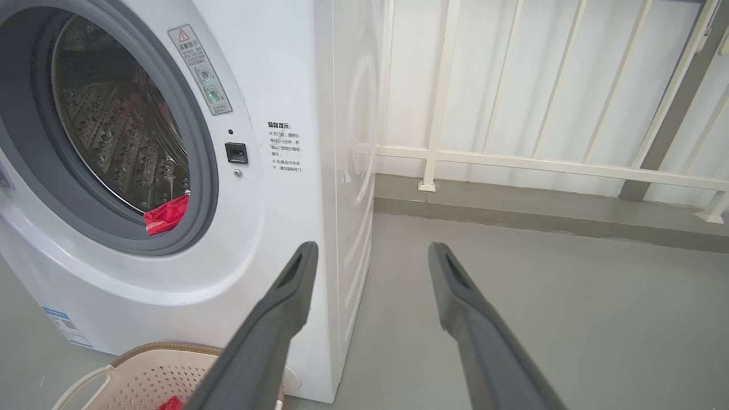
nearest to cam (pixel x=231, y=163|pixel x=561, y=56): Pixel x=231, y=163.
line length pixel x=389, y=376 to the white railing @ x=513, y=160: 996 millimeters.
pixel x=323, y=375 ↔ pixel x=570, y=90 distance: 1304 millimeters.
camera depth of pixel x=389, y=376: 590 millimeters.
closer to camera (the white railing @ x=513, y=160 vs pixel x=463, y=323): Pixel x=463, y=323.
farther object (pixel x=323, y=375 | pixel x=220, y=57): Pixel x=323, y=375.
